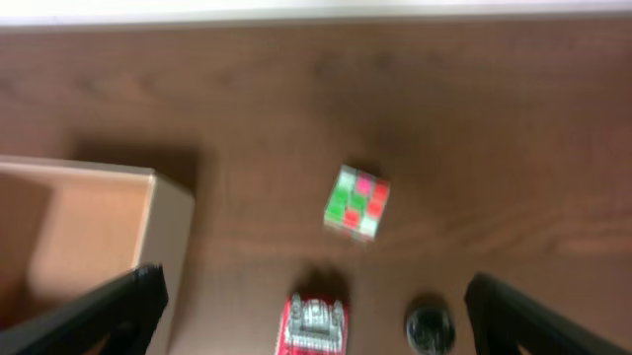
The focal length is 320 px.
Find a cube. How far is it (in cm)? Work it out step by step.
Pixel: (356, 201)
Endpoints: (347, 230), (368, 174)
Size in pixels = sqrt((368 - 347)^2 + (230 - 174)^2) = 60 px
Actual size: about 6.4 cm
Depth = focal length * actual size / size in pixels = 320 * 6.4 / 60 = 34.1 cm
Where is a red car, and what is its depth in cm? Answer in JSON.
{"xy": [316, 325], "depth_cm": 30.2}
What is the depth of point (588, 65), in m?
0.444
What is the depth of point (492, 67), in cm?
44.5
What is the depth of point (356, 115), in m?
0.426
